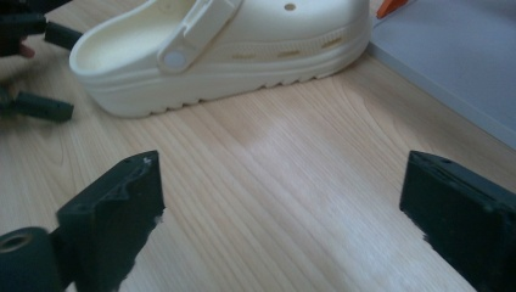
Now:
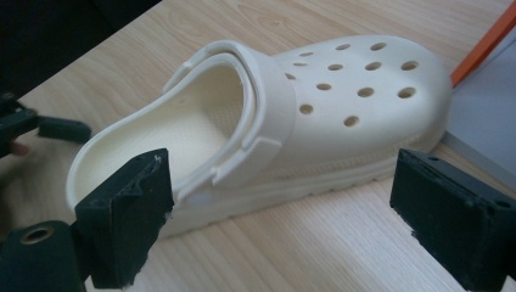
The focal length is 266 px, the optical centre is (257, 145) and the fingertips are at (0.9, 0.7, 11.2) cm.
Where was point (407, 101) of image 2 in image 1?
out of view
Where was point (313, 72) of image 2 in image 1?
out of view
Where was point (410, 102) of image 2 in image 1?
out of view
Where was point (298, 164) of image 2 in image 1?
[251, 40]
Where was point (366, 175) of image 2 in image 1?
[307, 69]
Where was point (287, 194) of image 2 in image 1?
[244, 80]
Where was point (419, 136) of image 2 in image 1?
[343, 30]
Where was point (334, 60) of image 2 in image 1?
out of view
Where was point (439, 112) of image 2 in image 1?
[358, 10]
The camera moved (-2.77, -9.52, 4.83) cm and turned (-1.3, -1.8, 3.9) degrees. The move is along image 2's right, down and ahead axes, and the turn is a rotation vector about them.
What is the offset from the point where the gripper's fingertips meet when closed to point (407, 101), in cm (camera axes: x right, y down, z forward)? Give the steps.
Same point in image 1: out of view, so can't triangulate
Estimated depth ≈ 14.6 cm
Right of the camera = (x - centre x) × depth / focal length = (407 - 257) × 14.6 / 266 = 8.2 cm
Down from the camera = (y - centre y) × depth / focal length = (101 - 145) × 14.6 / 266 = -2.4 cm
Offset = (right, down, depth) - fingertips = (8.2, -2.4, 14.6) - (0.9, 0.7, 11.2) = (7.3, -3.1, 3.4) cm
Between the fingers? no
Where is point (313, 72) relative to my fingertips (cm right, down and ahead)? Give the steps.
Same point in image 1: out of view, so can't triangulate
Estimated depth ≈ 15.9 cm
Right of the camera = (x - centre x) × depth / focal length = (313 - 257) × 15.9 / 266 = 3.3 cm
Down from the camera = (y - centre y) × depth / focal length = (72 - 145) × 15.9 / 266 = -4.4 cm
Offset = (right, down, depth) - fingertips = (3.3, -4.4, 15.9) - (0.9, 0.7, 11.2) = (2.4, -5.1, 4.7) cm
Between the fingers? no
